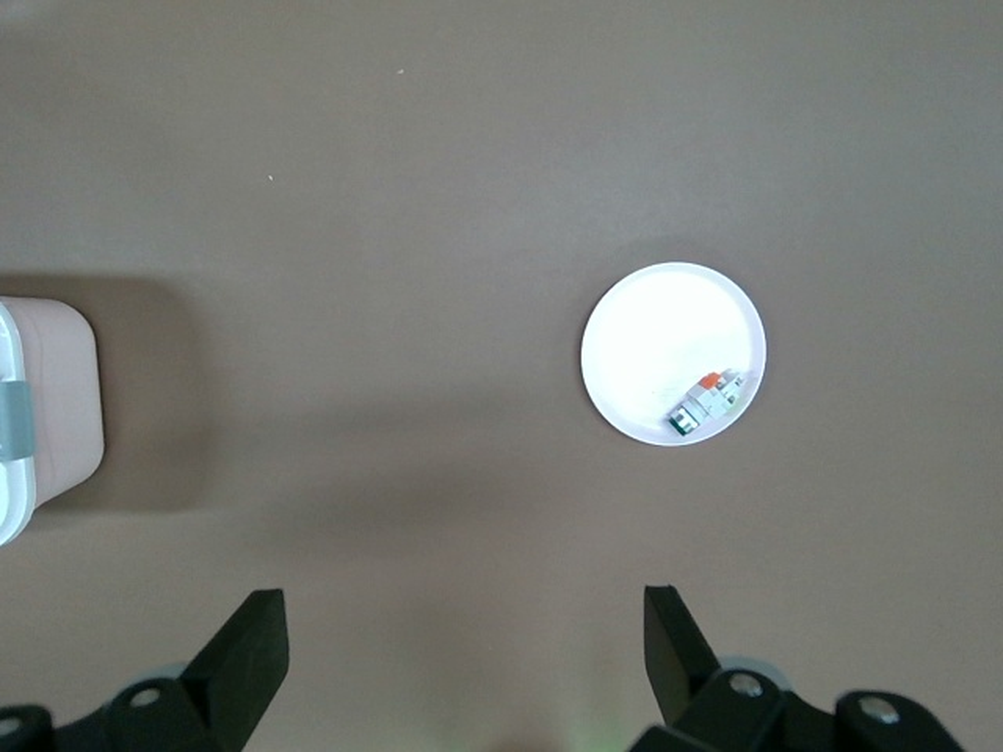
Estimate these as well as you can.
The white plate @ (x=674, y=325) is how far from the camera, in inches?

around 24.2 in

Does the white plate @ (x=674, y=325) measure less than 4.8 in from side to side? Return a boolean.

false

